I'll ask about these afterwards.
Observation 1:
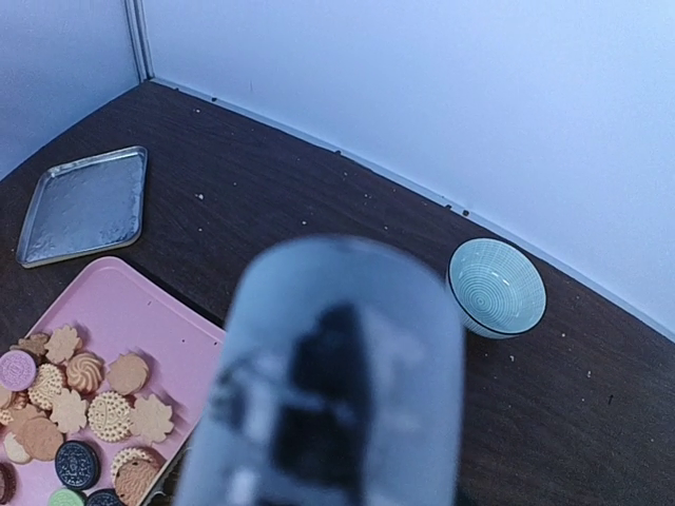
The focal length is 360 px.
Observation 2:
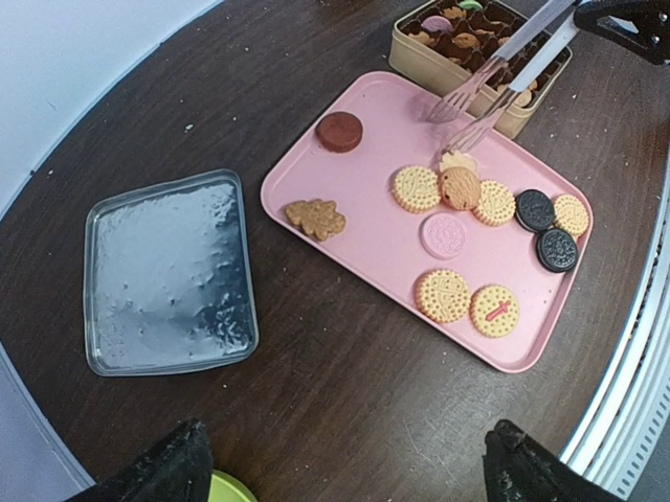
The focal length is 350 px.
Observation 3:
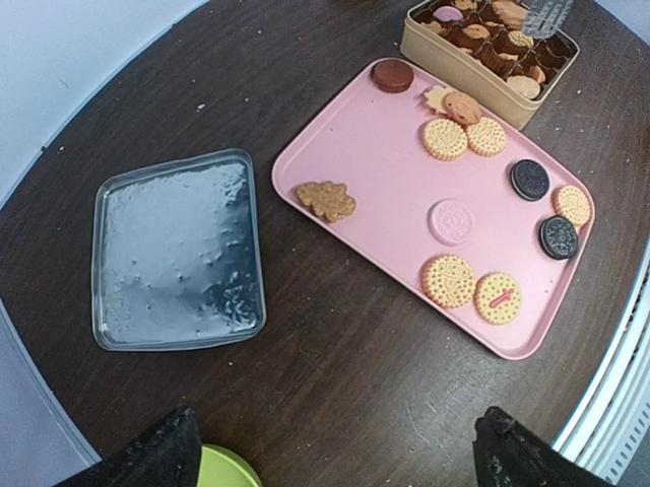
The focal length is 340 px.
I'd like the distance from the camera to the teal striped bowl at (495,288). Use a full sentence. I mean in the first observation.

The range from the camera to the teal striped bowl at (495,288) is 0.363 m.

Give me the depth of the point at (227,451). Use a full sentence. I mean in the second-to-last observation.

In camera coordinates, the point at (227,451) has a depth of 0.269 m.

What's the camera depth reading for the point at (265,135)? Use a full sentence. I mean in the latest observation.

From the lens, the point at (265,135) is about 0.339 m away.

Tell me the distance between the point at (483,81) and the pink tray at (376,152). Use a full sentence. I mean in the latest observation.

Taking depth into account, the point at (483,81) and the pink tray at (376,152) are 0.144 m apart.

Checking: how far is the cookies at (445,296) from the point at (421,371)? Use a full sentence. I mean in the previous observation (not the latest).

A string stretched from the cookies at (445,296) to the point at (421,371) would measure 0.069 m.

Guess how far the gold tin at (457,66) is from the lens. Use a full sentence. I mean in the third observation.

The scene depth at the gold tin at (457,66) is 0.319 m.

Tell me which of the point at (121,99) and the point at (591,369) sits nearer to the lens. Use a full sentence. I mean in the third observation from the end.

The point at (121,99) and the point at (591,369) differ in depth, and the closer of them is the point at (591,369).

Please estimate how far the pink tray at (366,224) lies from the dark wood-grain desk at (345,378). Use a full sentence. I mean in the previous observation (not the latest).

A straight line from the pink tray at (366,224) to the dark wood-grain desk at (345,378) would be 0.139 m long.

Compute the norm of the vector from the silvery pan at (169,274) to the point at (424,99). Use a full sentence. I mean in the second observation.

Measured point to point, the silvery pan at (169,274) and the point at (424,99) are 0.327 m apart.

